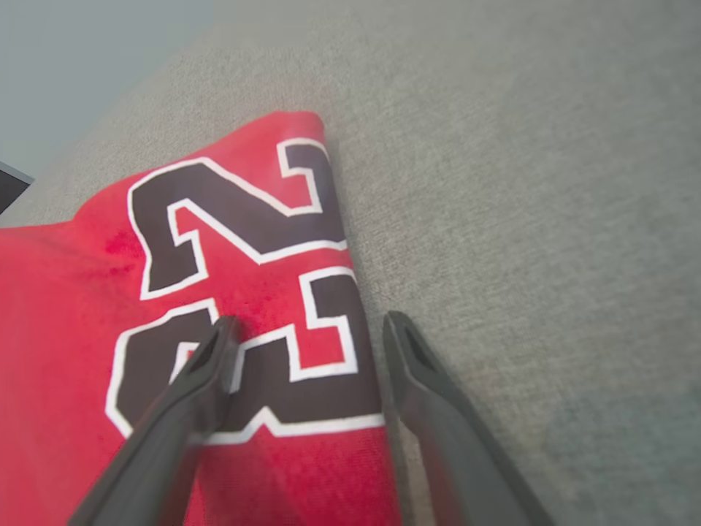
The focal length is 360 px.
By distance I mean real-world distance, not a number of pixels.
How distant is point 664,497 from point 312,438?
2.65 inches

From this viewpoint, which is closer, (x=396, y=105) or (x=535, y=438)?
(x=535, y=438)

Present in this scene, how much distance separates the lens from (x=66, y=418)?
10.3cm

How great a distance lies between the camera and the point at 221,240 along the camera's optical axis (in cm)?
10.5

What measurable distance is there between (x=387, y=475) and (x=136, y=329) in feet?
0.28

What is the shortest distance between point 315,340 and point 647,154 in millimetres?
87

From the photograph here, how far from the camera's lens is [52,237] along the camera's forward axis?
0.14 metres

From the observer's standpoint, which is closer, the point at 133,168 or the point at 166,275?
the point at 166,275

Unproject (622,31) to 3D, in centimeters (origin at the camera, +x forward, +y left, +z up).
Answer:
(10.3, -7.0, 5.9)

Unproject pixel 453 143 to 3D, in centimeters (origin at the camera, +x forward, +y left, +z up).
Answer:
(11.1, -2.9, 3.4)

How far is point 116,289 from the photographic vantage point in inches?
4.56

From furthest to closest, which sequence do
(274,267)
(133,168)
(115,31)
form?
(115,31) → (133,168) → (274,267)

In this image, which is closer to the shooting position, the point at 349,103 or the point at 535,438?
the point at 535,438

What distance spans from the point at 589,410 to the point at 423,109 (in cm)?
9.3

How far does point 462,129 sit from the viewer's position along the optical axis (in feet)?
0.37

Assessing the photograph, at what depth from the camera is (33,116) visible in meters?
0.57

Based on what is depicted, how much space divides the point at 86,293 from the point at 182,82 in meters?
0.16

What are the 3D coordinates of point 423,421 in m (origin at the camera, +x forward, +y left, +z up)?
(0.075, -0.015, -0.033)

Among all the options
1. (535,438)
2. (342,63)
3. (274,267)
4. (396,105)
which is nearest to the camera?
(535,438)

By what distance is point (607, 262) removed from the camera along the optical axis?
0.08 meters

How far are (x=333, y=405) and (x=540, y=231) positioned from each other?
0.06m

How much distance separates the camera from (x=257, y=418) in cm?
8.3

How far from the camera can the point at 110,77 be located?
555mm
